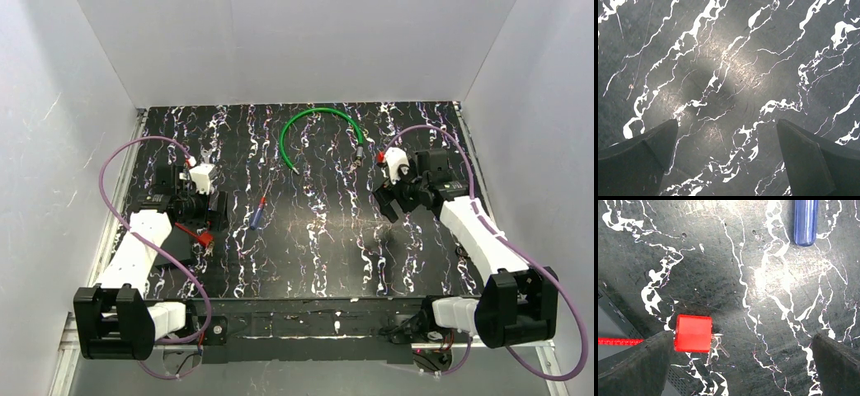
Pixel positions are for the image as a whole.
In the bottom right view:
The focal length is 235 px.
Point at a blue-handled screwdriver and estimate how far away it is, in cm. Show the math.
Location: (806, 211)
Edge pixels: (794, 211), (817, 212)
Apparent span = sqrt((817 - 794)**2 + (212 - 211)**2) = 23 px
Real span ~ 2.0 cm
Distance = focal length * real span / apparent span = 235 * 2.0 / 23 = 20.4 cm
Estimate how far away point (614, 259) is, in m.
0.202
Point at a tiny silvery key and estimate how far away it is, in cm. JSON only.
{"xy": [718, 346], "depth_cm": 24.5}
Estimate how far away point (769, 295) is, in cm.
24.2
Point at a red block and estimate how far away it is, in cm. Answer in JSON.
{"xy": [693, 333], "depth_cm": 21.0}
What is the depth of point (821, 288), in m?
0.251
